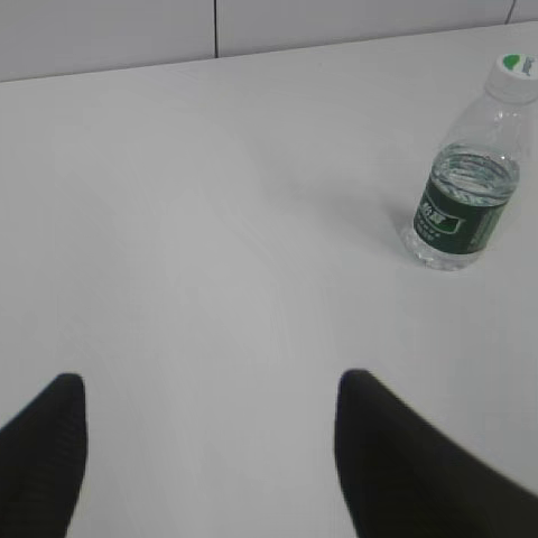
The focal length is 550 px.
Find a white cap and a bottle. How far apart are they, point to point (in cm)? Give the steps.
White cap: pixel (516, 79), depth ≈ 36.0 cm
Bottle: pixel (483, 154), depth ≈ 39.0 cm
Difference in the image plane ≈ 4.4 cm
Depth difference = 39.0 − 36.0 = 3.0 cm
Total distance = √(difference in the image plane² + depth difference²) = √(4.4² + 3.0²) = 5.3 cm
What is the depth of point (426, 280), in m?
0.455
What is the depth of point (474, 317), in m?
0.428
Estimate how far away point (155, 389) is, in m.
0.401
